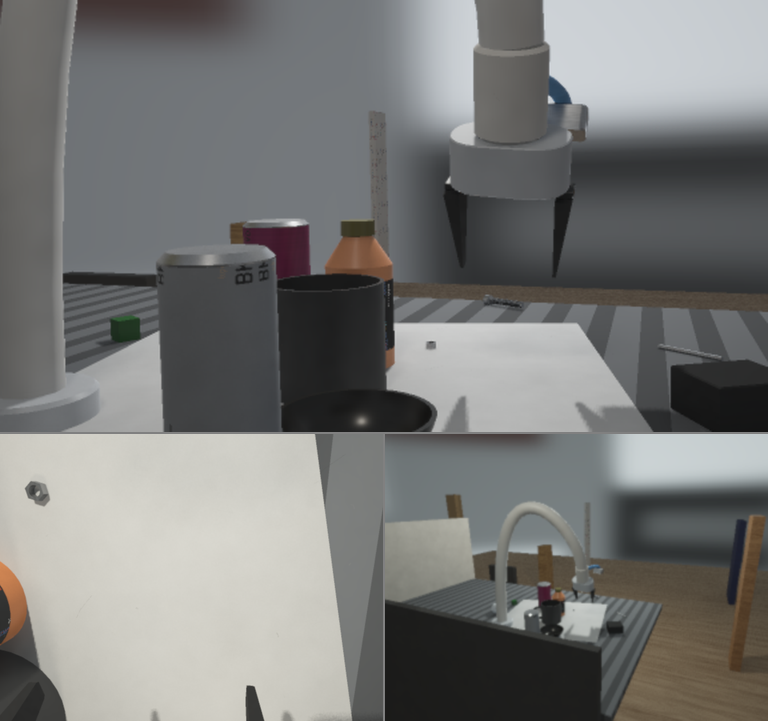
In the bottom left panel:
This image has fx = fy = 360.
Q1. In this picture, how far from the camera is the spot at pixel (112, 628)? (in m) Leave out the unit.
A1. 0.221

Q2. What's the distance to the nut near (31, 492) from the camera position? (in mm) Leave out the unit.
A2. 206

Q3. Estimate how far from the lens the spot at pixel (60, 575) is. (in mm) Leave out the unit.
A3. 218

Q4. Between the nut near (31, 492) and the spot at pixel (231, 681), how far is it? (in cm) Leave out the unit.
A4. 15.8

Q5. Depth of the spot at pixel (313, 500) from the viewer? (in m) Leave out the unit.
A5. 0.181

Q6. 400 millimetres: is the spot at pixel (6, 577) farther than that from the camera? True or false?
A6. false

